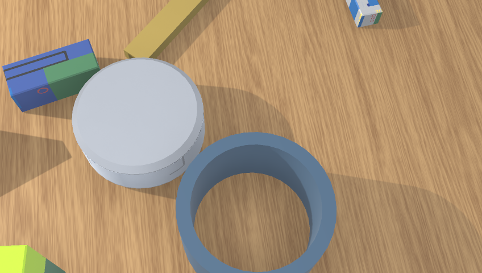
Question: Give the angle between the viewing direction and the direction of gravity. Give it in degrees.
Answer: 25

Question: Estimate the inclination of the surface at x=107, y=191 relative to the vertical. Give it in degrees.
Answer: 90

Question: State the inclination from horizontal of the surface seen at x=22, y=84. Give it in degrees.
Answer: 0

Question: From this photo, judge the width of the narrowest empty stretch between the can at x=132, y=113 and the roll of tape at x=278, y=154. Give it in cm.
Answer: 1.2

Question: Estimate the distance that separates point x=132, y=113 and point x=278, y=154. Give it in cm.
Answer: 9.7

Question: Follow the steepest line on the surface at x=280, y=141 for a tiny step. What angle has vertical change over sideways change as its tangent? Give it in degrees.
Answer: 0

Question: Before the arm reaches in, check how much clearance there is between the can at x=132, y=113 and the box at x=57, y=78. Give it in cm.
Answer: 0.7

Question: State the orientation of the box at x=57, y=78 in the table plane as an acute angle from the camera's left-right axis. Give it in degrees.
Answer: 23

